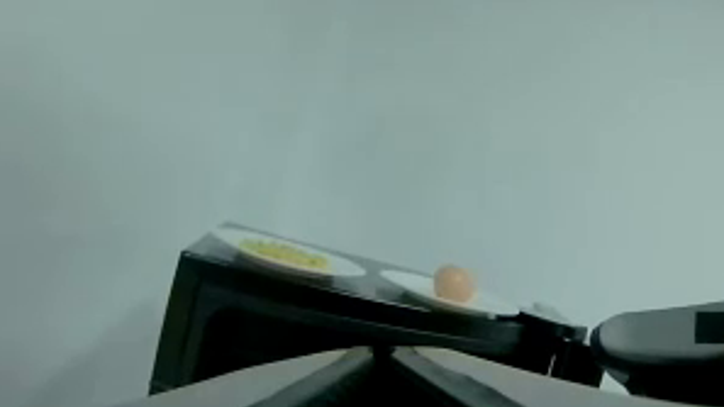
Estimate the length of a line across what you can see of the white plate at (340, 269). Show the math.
True span ~ 14.6 cm
Edge pixels: (216, 238), (361, 274)
Apparent span = sqrt((361 - 216)**2 + (274 - 238)**2) = 149 px
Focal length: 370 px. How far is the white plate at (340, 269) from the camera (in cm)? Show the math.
Distance = focal length * true span / apparent span = 370 * 14.6 / 149 = 36.3 cm
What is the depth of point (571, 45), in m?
1.033
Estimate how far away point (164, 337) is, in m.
0.247
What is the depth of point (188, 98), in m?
0.716
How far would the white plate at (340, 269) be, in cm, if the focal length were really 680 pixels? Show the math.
Distance = focal length * true span / apparent span = 680 * 14.6 / 149 = 66.6 cm
